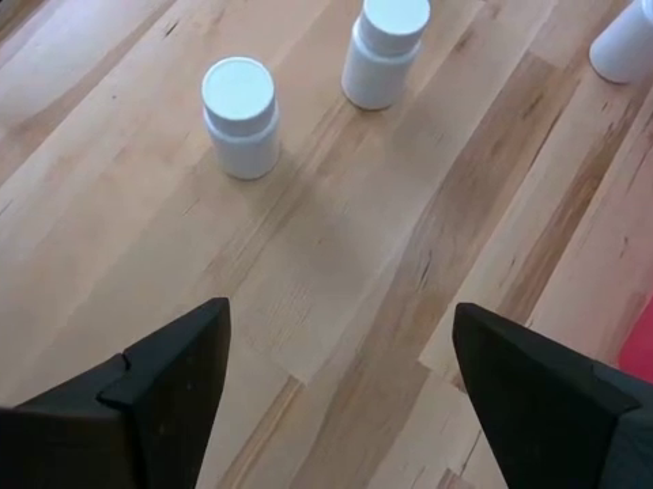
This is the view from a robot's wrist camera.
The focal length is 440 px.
Could you check whether the gripper is right or left of the white bottle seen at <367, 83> in this image? Answer: Left.
Horizontally in the image, is the white bottle on the left or the right of the white cap seen at <238, 90>? Answer: Right.
